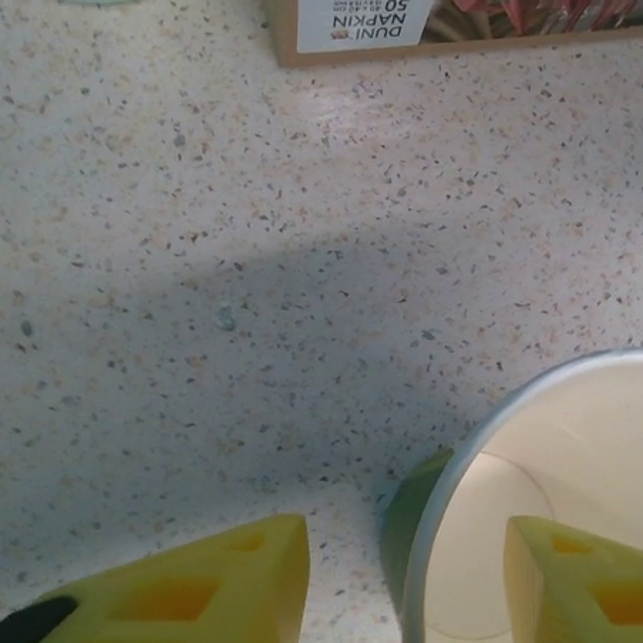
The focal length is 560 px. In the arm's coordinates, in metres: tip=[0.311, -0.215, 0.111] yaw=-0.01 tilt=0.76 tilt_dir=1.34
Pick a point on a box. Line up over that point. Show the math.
Box: at (315, 32)
Going straight down, the gripper lands at: (405, 544)
Offset right in the image ≈ -0.020 m
Offset up in the image ≈ 0.172 m
Image right, in the arm's axes = (cos(yaw), sin(yaw)) = (cos(-0.01), sin(-0.01)) = (1.000, -0.010)
Image up, in the arm's axes = (-sin(yaw), cos(yaw)) = (0.010, 1.000)
Move = offset right × image right + offset up × image up = -0.020 × (1.000, -0.010) + 0.172 × (0.010, 1.000) = (-0.018, 0.172) m
Goal = tip + move = (0.311, -0.215) + (-0.018, 0.172) = (0.293, -0.043) m
Length of the move = √((-0.018)² + 0.172²) = 0.173 m
Already lined up (within 0.02 m)? 0.173 ≥ 0.02, so no
